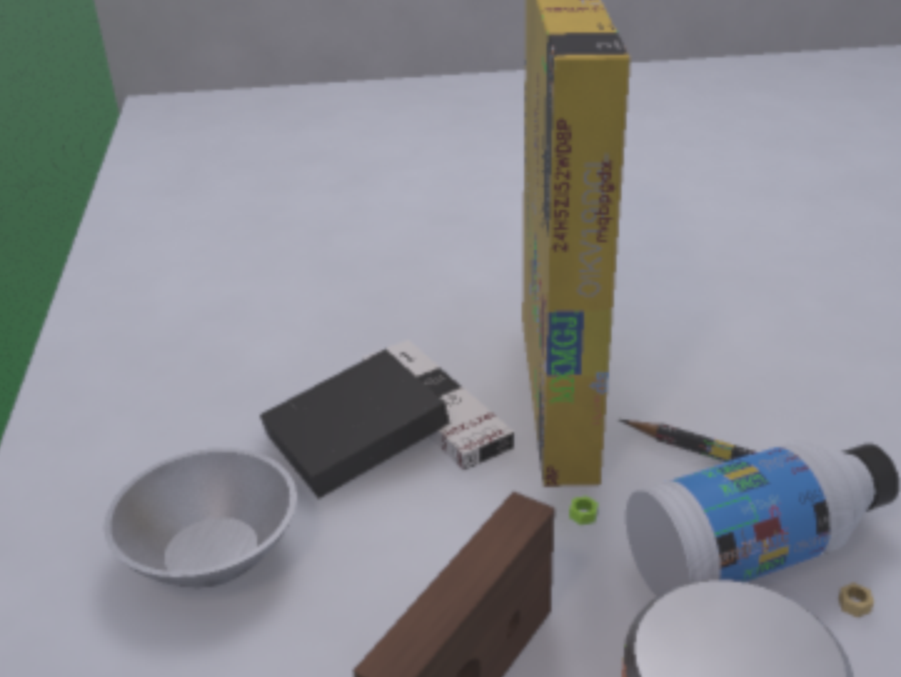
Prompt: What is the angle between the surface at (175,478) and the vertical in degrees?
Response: 31

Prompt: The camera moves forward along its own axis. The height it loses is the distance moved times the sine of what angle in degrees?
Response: 33

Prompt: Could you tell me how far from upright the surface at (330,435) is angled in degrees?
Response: 81

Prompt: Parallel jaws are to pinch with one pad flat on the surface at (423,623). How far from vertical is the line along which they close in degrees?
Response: 0

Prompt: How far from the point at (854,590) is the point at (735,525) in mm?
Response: 71

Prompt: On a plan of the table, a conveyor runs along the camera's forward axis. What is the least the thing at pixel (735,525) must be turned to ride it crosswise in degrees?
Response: 22

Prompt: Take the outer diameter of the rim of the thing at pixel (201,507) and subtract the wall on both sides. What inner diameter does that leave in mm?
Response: 79

